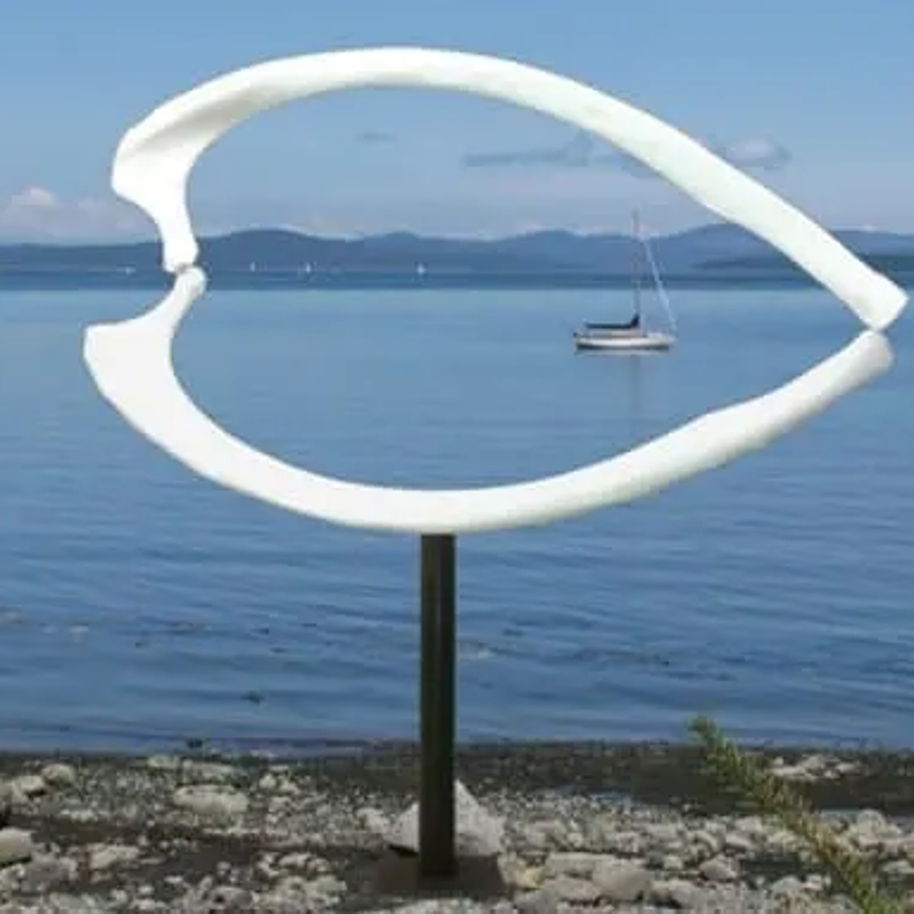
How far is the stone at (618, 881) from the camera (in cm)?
878.9
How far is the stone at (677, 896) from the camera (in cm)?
879.7
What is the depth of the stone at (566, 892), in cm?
865.6
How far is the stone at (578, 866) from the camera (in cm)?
913.3
